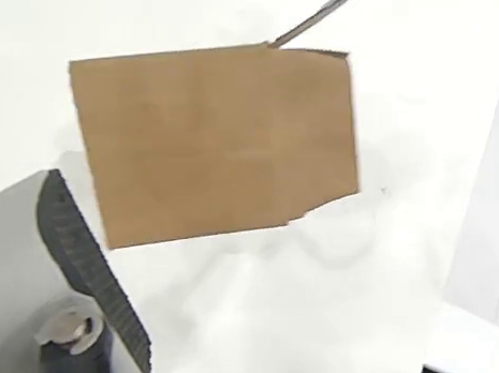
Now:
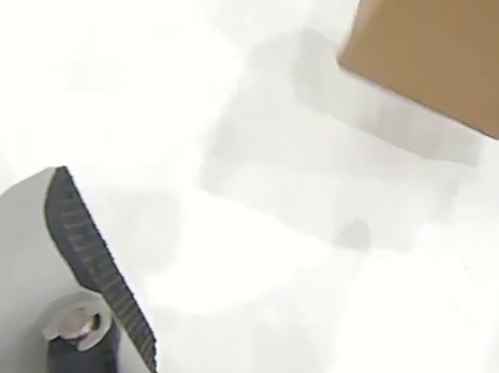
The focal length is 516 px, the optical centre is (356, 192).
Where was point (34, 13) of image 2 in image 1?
out of view
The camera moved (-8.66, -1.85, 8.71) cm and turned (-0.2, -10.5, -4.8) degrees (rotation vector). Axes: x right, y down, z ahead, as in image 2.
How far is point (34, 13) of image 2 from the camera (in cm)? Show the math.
Same point in image 1: out of view, so can't triangulate
Depth by eye ≈ 22.0 cm
